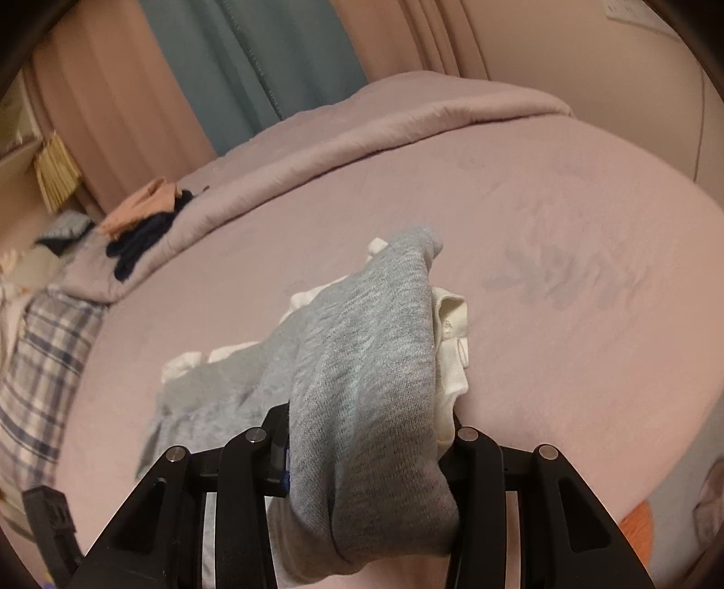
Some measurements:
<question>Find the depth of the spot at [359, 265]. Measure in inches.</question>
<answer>It's about 13.2 inches away.</answer>
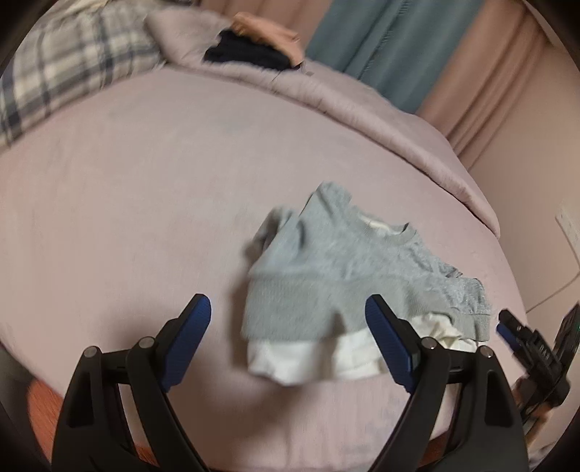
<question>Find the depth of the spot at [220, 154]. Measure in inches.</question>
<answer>It's about 11.7 inches away.</answer>
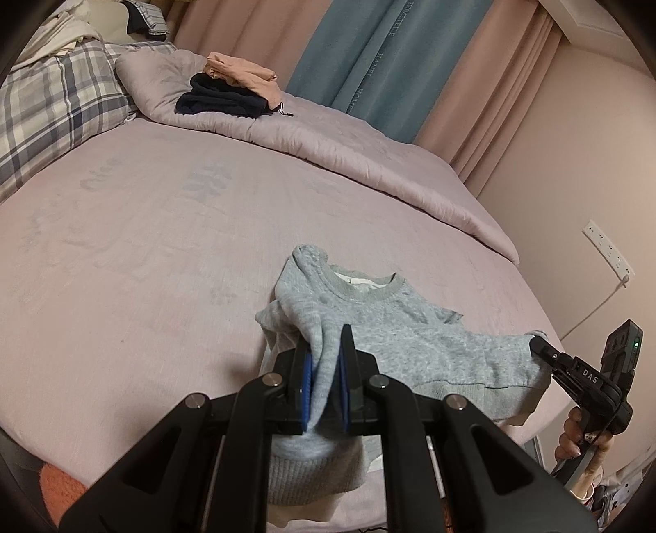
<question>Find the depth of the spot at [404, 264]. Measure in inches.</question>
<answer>It's about 19.2 inches away.</answer>
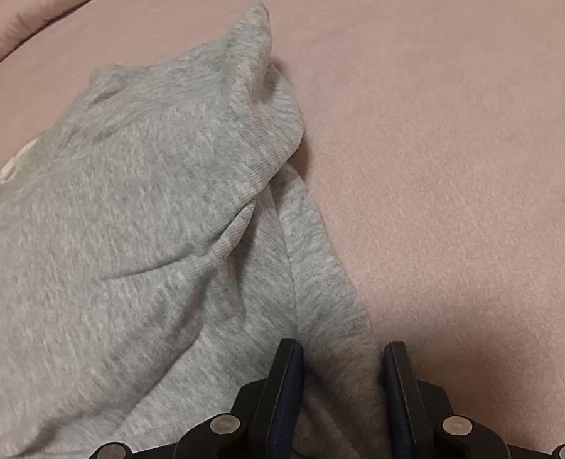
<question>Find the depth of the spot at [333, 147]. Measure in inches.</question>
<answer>It's about 6.1 inches away.</answer>
